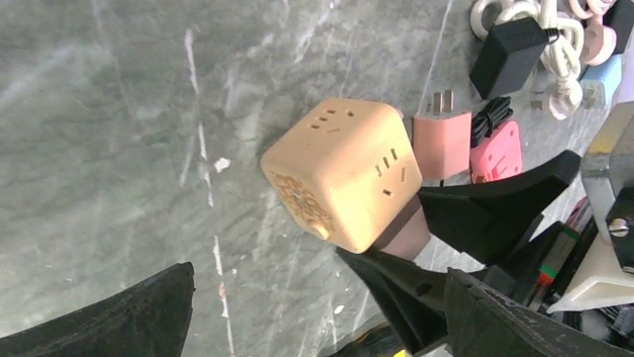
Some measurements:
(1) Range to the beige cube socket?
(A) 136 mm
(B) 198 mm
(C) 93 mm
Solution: B
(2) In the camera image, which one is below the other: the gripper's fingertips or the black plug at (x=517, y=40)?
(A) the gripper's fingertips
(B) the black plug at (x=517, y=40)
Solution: A
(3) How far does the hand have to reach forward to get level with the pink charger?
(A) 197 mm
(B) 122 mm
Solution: A
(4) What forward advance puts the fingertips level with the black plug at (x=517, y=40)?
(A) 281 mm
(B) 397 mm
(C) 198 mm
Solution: C
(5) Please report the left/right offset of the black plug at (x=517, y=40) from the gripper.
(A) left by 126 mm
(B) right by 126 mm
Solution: B
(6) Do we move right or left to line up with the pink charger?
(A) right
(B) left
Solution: A
